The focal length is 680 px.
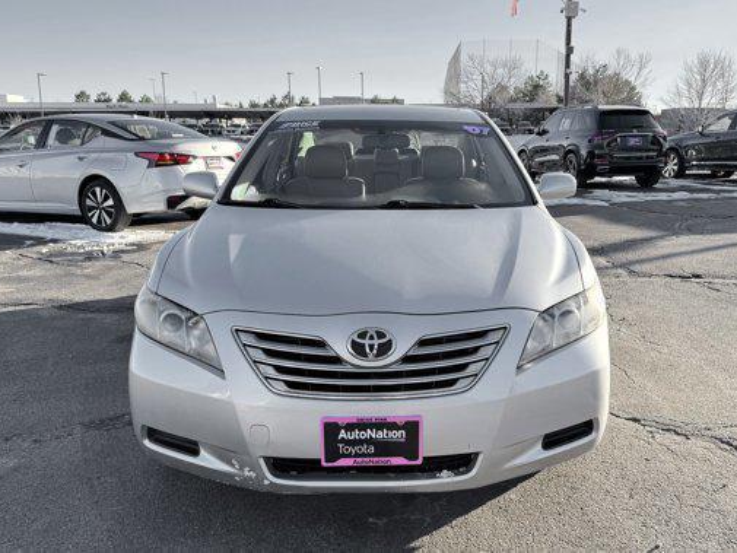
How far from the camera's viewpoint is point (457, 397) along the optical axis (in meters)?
2.22

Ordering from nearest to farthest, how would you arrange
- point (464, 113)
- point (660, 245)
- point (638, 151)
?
point (464, 113), point (660, 245), point (638, 151)

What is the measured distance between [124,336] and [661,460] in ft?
11.6

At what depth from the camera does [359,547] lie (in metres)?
2.43

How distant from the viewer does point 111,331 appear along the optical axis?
4.93 m

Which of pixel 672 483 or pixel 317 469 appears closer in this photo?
pixel 317 469

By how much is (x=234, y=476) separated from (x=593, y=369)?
4.32 feet

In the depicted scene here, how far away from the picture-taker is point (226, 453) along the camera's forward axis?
233cm

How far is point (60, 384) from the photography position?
4.00 m

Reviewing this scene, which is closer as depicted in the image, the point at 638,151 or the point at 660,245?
the point at 660,245

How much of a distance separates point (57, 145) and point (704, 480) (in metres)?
8.69

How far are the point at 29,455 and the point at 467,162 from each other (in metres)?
2.68

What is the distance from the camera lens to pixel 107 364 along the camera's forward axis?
169 inches

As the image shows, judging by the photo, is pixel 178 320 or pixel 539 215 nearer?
pixel 178 320

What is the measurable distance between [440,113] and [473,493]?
2503mm

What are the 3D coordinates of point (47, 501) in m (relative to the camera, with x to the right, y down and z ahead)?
(-1.28, 0.90, 2.78)

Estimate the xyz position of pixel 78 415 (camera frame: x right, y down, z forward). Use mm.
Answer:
(-1497, 716, 3584)

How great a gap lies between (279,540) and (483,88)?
57.7 m

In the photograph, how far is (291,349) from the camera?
2.29m

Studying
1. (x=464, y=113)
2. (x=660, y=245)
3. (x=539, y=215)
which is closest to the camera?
(x=539, y=215)

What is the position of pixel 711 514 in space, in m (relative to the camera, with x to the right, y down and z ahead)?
(1.33, 0.92, 2.59)

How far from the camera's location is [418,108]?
14.7 feet

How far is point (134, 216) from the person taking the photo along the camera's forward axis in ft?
34.0
